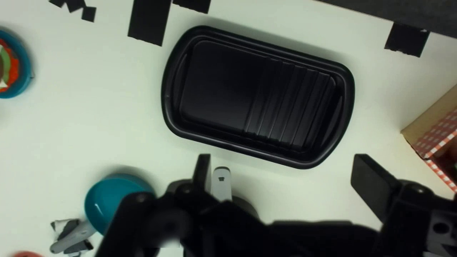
Looking at this photo, what's the depth of the large black ridged tray near (x=257, y=96)?
14.7 inches.
I'd like to know the width of the large black ridged tray near (x=257, y=96).
5.9 inches.
What's your best estimate of how long the large black ridged tray near (x=257, y=96) is?
10.1 inches.
How far does the camera sit from the pan near (x=110, y=201)?
17.2 inches.
Measure the large black ridged tray near (x=257, y=96) to the pan near (x=110, y=201), straight line.
11.7 inches.
